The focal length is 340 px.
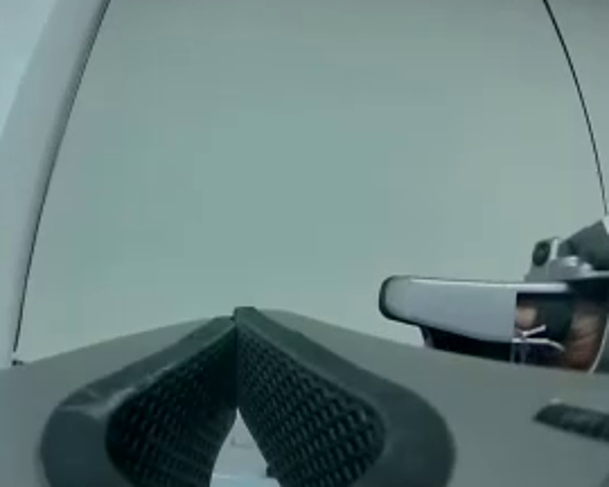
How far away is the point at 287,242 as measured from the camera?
0.81 m

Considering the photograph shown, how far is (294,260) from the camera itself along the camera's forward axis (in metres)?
0.80

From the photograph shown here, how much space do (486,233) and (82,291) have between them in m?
1.01

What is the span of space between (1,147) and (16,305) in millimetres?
415

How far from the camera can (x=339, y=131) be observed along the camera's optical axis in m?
0.85

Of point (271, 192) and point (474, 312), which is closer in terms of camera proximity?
point (474, 312)

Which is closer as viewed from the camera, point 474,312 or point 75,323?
point 474,312

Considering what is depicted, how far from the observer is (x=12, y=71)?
558 millimetres

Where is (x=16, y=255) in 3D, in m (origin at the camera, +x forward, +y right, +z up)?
(0.682, -0.707, -0.074)

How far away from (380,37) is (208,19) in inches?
20.77

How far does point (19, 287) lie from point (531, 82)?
1599mm

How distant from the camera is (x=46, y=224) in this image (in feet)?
2.41

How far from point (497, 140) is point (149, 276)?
0.98 metres

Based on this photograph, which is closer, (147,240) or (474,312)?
(474,312)

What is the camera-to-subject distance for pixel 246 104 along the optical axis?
0.82 metres

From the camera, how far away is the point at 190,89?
0.81 meters

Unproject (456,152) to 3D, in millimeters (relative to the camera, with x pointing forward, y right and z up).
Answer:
(878, 413, 225)

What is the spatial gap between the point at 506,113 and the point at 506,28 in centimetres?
35.0

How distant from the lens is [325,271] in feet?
2.65

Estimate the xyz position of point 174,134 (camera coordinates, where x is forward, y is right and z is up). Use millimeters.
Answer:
(797, -332, 275)

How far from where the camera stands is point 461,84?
2.965 ft
